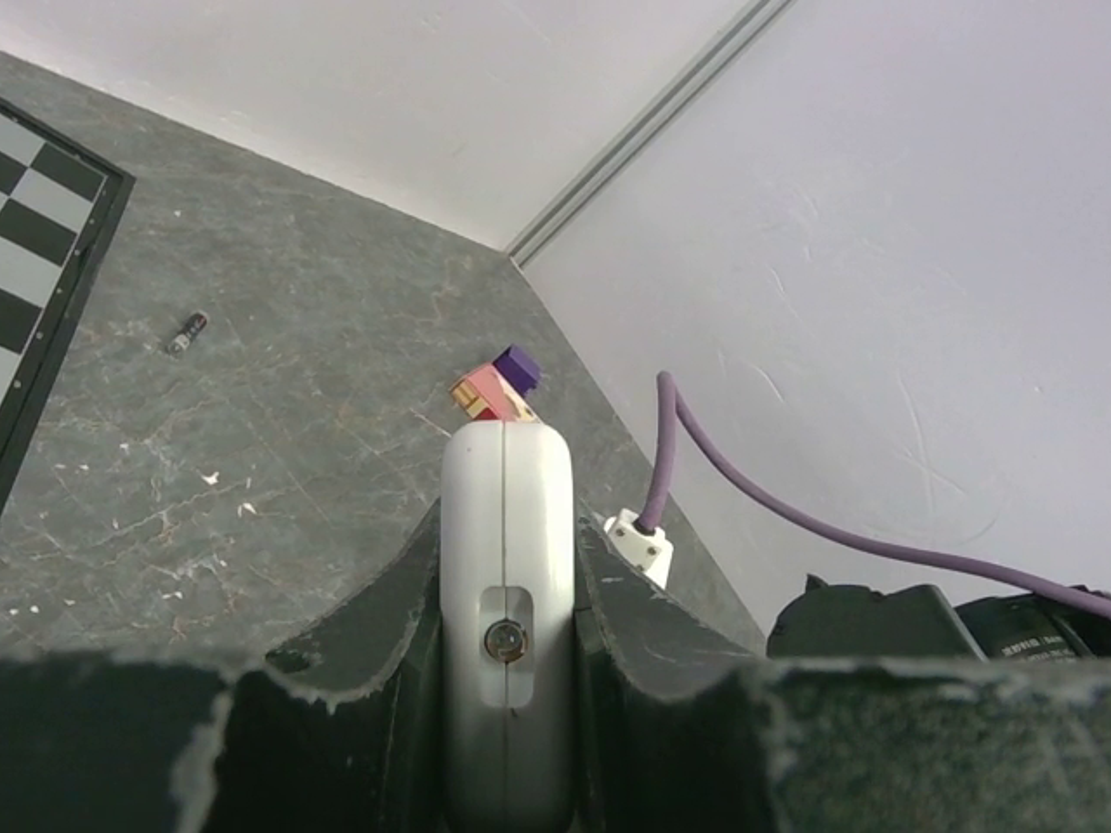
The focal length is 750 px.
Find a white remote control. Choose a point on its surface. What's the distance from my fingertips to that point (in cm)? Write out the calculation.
Where the fingertips would meet: pixel (510, 512), depth ≈ 14.9 cm
White remote control: pixel (509, 478), depth ≈ 9.1 cm
Ahead = object depth − fingertip depth = 9.1 − 14.9 = -5.8 cm
Right of the fingertips ≈ 0.1 cm
Down from the fingertips ≈ -1.1 cm
Total distance = √(ahead² + right² + down²) = √((-5.8)² + 0.1² + (-1.1)²) = 5.9 cm
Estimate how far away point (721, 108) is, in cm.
91.9
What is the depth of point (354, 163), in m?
0.784
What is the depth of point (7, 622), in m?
0.284
